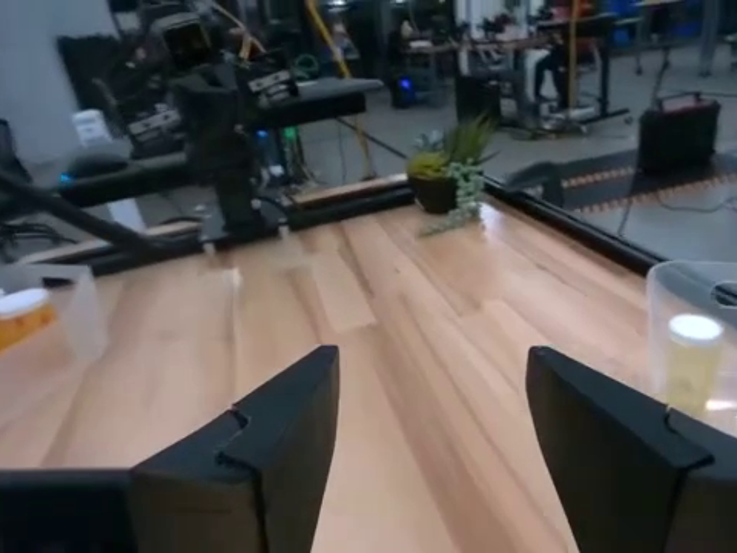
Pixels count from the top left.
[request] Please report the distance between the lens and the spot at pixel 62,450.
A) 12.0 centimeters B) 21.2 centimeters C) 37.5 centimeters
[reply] C
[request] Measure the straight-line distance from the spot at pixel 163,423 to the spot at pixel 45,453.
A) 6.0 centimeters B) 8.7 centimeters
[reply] B
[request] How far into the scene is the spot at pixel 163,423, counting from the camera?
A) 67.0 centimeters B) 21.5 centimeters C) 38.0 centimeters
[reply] C
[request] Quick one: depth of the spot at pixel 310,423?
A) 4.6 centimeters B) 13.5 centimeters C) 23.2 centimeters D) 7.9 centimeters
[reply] D
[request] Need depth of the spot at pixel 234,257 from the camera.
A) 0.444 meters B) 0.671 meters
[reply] B
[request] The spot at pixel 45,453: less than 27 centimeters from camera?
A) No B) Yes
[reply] A
